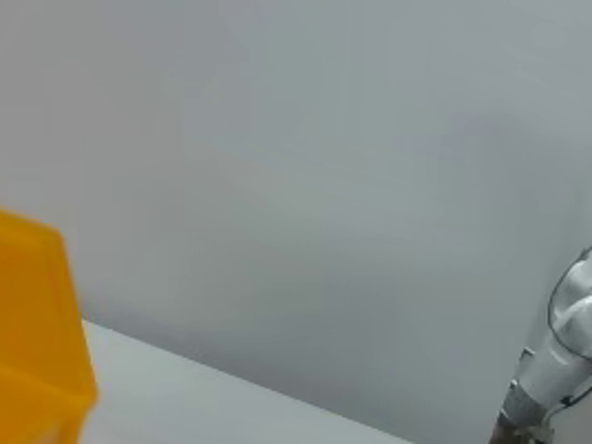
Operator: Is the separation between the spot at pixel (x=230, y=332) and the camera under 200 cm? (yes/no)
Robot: Yes.
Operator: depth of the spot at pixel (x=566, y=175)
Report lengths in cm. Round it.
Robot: The estimated depth of the spot at pixel (x=566, y=175) from the camera is 83 cm.
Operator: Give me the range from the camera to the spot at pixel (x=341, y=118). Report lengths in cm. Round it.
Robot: Along the camera's viewing axis, the spot at pixel (x=341, y=118) is 83 cm out.
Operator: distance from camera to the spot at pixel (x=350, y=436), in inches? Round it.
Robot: Measured from the camera, the spot at pixel (x=350, y=436) is 31 in away.
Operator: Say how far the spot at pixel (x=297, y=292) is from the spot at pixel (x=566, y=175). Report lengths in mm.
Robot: From the spot at pixel (x=297, y=292) to the spot at pixel (x=566, y=175) it is 177 mm.
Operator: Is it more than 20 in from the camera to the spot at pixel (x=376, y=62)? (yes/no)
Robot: Yes.
